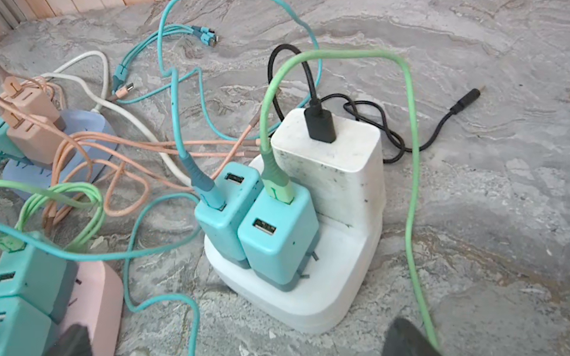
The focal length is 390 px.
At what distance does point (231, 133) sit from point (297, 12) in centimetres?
18.0

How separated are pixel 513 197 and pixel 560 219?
24 mm

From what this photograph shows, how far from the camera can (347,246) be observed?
0.241m

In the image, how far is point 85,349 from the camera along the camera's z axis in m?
0.089

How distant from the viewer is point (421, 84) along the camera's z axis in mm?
340

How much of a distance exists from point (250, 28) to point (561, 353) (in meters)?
0.379

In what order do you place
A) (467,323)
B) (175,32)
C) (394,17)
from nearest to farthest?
1. (467,323)
2. (394,17)
3. (175,32)

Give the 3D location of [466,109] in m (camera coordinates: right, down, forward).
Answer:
(0.134, -0.051, 0.315)

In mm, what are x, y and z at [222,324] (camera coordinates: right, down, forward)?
(-42, 86, 263)

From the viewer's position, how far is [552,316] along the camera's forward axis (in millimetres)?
231

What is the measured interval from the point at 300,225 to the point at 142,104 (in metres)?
0.289

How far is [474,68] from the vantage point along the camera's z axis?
336 millimetres

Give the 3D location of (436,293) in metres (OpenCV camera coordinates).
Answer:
(0.083, 0.059, 0.248)

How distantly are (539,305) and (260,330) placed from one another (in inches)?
5.88

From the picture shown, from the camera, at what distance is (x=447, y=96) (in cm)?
32.6

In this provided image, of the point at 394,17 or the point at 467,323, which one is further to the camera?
the point at 394,17

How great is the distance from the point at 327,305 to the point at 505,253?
0.355 ft

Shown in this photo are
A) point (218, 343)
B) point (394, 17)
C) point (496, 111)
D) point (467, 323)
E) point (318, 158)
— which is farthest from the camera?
point (394, 17)

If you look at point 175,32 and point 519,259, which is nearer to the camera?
point 519,259

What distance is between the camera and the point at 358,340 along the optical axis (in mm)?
242

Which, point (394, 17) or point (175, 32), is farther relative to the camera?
point (175, 32)

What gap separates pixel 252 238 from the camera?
203 millimetres

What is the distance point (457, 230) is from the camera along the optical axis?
26.6 cm
